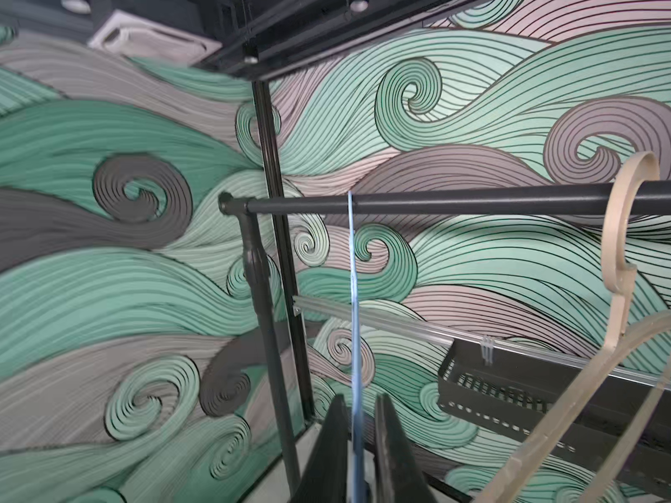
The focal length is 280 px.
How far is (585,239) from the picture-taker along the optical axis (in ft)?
1.366

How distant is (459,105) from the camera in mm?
469

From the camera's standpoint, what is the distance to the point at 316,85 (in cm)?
62.2

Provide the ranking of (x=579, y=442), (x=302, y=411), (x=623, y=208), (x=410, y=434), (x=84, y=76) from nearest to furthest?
1. (x=623, y=208)
2. (x=579, y=442)
3. (x=84, y=76)
4. (x=410, y=434)
5. (x=302, y=411)

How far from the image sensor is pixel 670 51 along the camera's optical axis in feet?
1.043

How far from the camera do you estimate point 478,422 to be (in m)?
0.435

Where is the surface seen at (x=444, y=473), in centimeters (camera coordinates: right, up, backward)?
(27.2, -51.1, -68.5)

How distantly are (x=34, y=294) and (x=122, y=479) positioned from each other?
367 millimetres

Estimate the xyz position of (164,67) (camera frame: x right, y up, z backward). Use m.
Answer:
(-0.318, 0.322, -0.551)

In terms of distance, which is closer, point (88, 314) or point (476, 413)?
point (476, 413)

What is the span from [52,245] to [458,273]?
0.683 m

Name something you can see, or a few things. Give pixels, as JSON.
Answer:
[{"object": "beige hanger", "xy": [613, 238]}, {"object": "blue wire hanger", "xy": [355, 305]}]

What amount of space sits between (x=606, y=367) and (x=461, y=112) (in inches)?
16.85

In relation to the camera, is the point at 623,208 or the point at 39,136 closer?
the point at 623,208

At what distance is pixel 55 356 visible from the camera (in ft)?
1.564

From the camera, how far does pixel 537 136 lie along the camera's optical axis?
1.371 ft

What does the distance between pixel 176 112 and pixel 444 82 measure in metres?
0.508

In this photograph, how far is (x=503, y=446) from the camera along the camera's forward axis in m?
0.586
